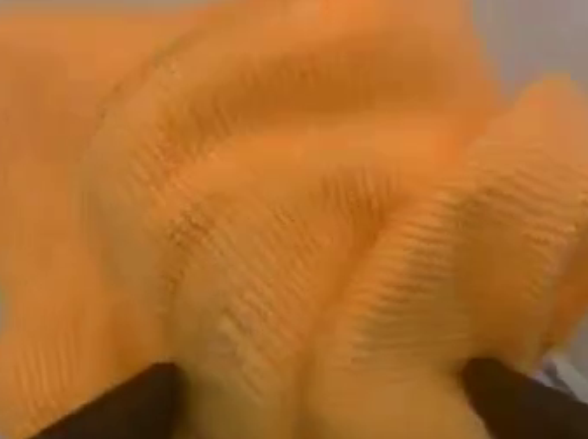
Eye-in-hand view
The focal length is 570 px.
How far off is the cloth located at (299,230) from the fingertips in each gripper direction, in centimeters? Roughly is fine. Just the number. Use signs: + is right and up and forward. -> (0, 3, 0)
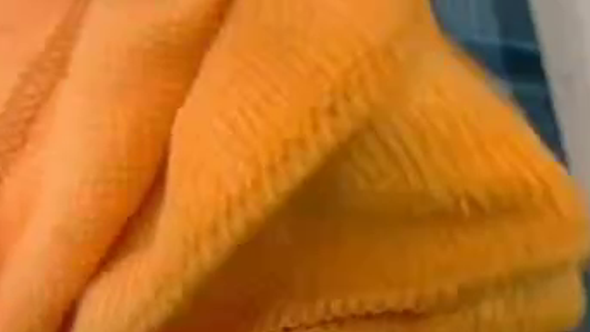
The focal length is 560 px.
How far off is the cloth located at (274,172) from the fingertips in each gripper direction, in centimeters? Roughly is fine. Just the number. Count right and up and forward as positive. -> (-2, 4, -3)
